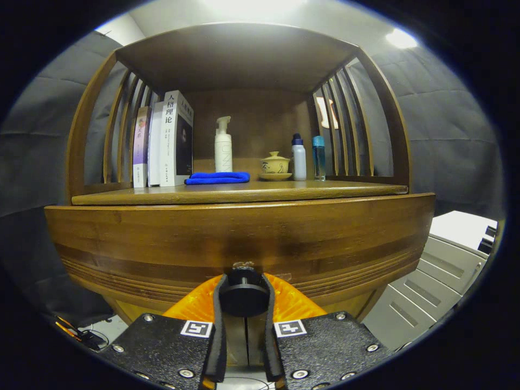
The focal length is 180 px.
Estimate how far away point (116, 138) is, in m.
0.304
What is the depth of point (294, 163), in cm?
43.3
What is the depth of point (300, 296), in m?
0.101
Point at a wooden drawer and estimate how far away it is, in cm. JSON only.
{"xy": [239, 233], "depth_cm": 15.0}
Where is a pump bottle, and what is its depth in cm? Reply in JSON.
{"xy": [223, 146], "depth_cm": 42.0}
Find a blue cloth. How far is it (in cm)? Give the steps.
Position in the image: (217, 178)
Edges: (185, 179), (249, 177)
Size in the image = sqrt((249 - 185)**2 + (179 - 177)**2) = 64 px
Physical size ~ 14.5 cm
Distance from the camera = focal length * physical size / size in the image = 180 * 14.5 / 64 = 40.8 cm
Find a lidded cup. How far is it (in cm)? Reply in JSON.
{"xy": [275, 163], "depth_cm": 41.9}
